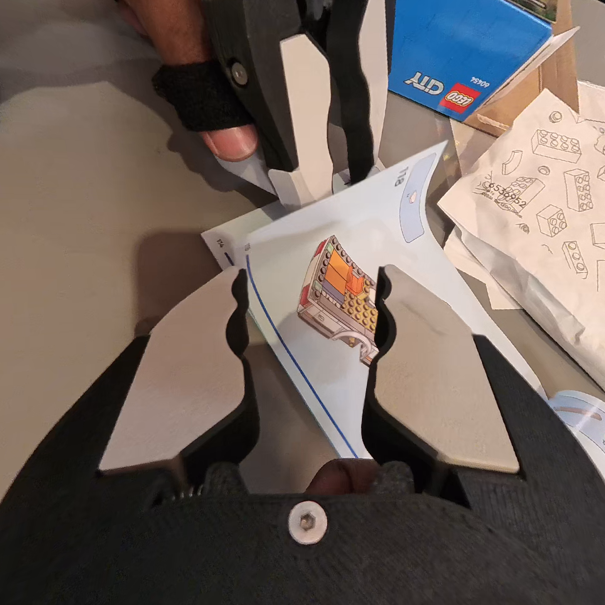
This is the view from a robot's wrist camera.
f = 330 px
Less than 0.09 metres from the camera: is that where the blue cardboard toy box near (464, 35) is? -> no
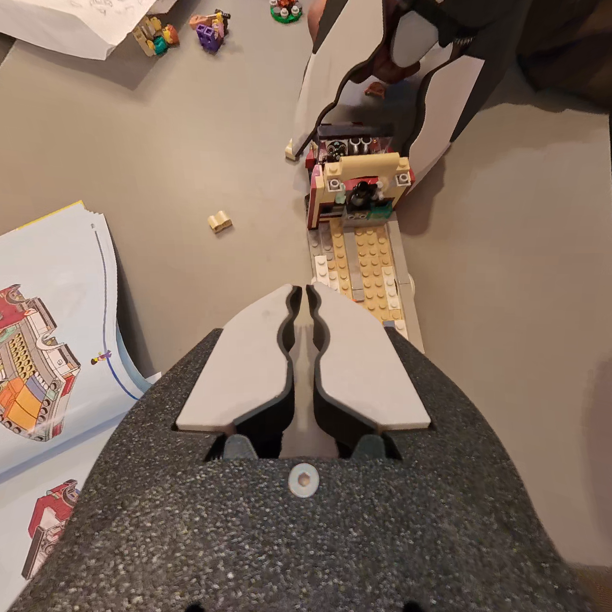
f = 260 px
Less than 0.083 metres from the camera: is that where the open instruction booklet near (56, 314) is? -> no
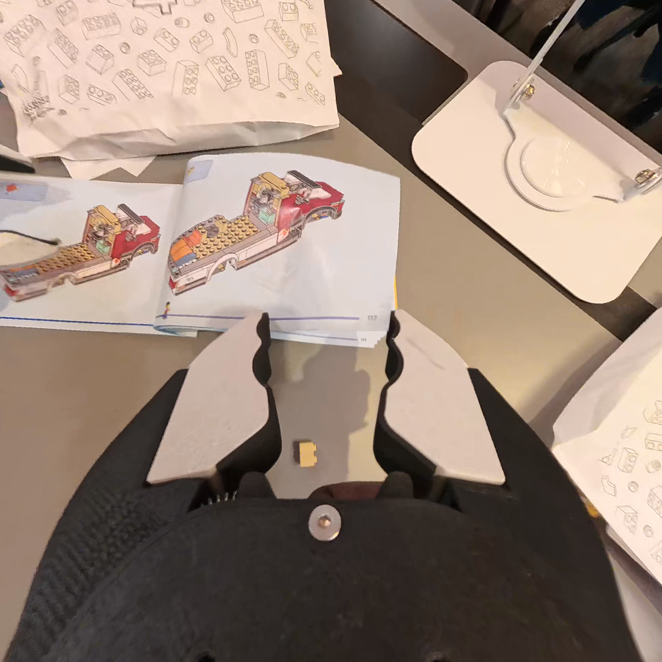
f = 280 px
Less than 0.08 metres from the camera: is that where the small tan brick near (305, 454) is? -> no
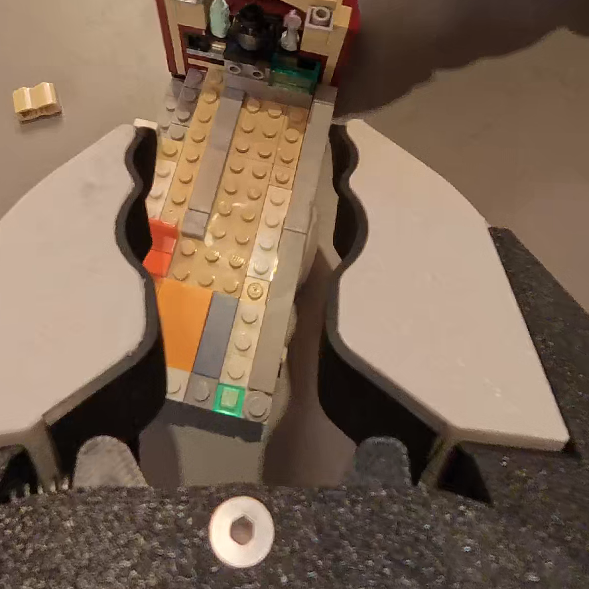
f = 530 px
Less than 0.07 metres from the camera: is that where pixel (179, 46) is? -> no
